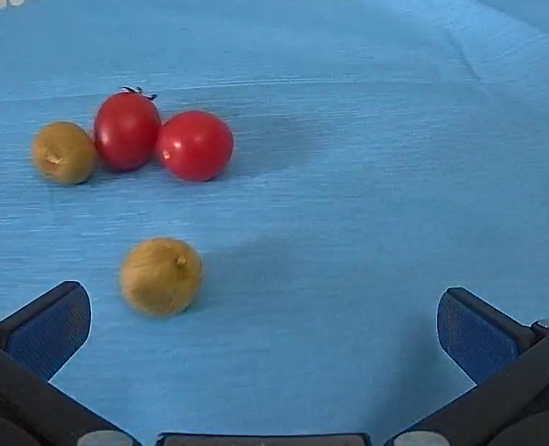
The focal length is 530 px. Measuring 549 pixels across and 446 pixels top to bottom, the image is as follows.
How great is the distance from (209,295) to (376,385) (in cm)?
6.3

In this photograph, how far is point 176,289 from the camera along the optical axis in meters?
0.17

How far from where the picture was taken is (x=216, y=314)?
0.18 meters

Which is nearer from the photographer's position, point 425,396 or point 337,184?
point 425,396

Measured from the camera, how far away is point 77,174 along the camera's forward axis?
21.4cm

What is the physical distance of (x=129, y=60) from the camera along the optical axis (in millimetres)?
287

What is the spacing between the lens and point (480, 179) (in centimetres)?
22.4

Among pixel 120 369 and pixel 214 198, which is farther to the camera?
pixel 214 198

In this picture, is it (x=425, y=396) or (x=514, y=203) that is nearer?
(x=425, y=396)

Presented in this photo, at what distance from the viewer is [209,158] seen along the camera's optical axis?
21.4 centimetres

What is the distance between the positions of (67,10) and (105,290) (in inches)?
9.41

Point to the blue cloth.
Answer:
[415, 185]

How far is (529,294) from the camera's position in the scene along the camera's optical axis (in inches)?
7.13

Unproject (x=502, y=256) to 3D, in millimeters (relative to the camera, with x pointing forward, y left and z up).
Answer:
(194, -87, -14)

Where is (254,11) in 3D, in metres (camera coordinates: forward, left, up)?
(0.330, 0.013, 0.136)

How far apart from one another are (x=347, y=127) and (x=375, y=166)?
29mm

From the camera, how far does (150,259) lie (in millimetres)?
166

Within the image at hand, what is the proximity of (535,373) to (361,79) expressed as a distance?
22.5cm
